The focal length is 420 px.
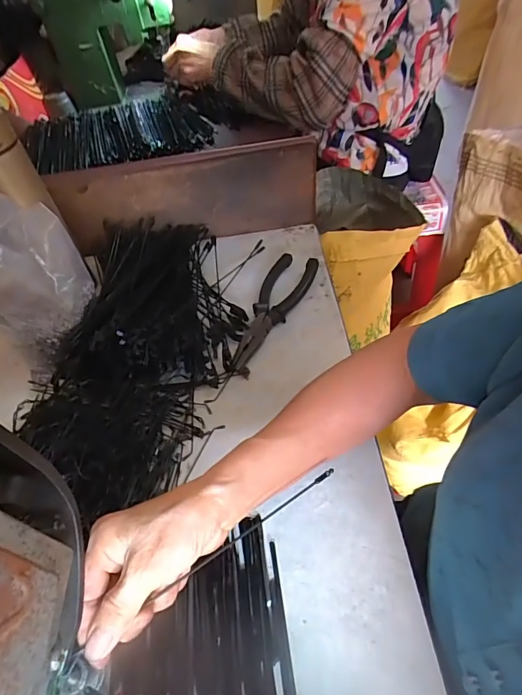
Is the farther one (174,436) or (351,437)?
(174,436)

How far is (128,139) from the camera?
73.6 centimetres

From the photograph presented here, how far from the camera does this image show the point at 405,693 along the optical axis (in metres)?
0.28

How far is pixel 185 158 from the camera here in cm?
52.7

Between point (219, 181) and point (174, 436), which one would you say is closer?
point (174, 436)

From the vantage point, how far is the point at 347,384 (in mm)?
343

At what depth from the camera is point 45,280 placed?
42.4cm

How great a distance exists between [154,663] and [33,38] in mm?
996

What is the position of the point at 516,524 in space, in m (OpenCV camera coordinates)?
(0.138, 0.095, 0.228)

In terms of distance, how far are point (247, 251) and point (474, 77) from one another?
95.55 inches

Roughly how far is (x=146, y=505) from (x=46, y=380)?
0.835ft

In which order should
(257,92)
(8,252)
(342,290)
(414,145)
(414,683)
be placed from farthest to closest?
(414,145), (257,92), (342,290), (8,252), (414,683)

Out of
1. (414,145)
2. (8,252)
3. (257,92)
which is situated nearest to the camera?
(8,252)

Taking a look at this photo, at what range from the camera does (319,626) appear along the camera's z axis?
0.30m

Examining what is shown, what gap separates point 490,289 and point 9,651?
38.17 inches

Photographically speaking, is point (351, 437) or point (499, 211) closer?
point (351, 437)

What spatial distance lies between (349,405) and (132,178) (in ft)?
1.31

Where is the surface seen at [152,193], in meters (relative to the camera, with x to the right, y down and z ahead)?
(-0.141, -0.199, 0.546)

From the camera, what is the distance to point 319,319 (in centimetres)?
48.7

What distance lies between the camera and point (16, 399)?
45.8 cm

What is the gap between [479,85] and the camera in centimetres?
163.3

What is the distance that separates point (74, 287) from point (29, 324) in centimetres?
6.2

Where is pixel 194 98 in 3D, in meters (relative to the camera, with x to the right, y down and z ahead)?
(-0.142, -0.533, 0.904)
